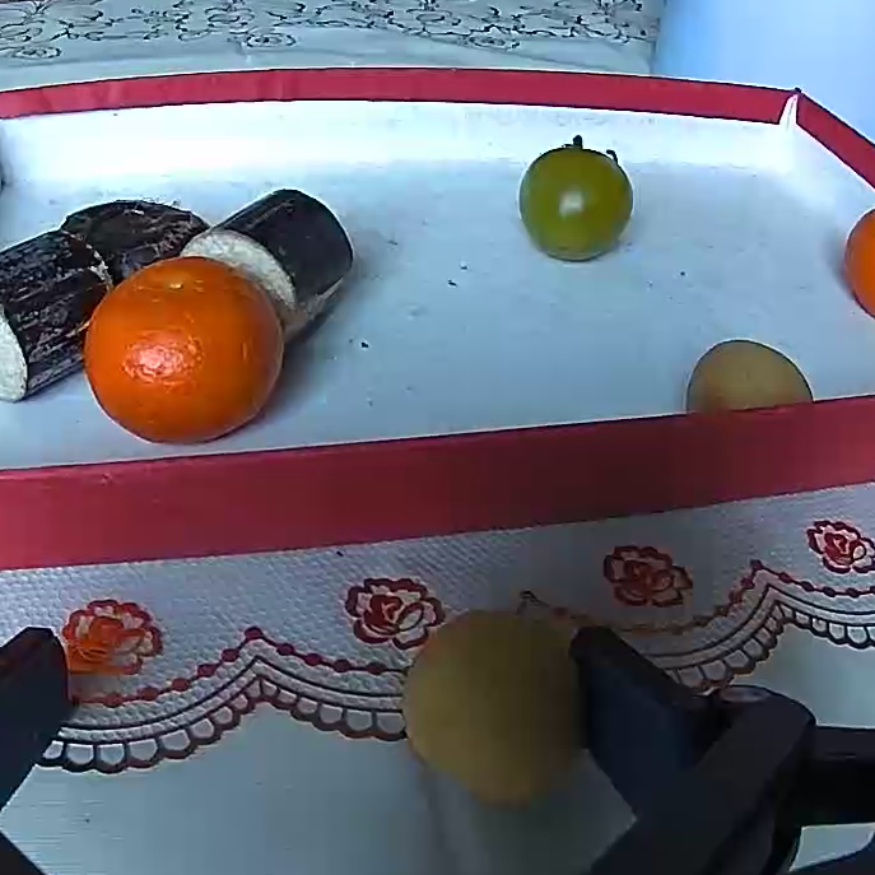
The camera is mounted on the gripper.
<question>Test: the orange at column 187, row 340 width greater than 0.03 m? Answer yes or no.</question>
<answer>yes</answer>
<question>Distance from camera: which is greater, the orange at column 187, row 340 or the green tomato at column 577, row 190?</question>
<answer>Looks like the green tomato.</answer>
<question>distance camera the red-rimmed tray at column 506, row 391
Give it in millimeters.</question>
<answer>Roughly 231 mm from the viewpoint.</answer>
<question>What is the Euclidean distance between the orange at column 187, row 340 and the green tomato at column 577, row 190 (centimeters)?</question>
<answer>Close to 13 cm.</answer>
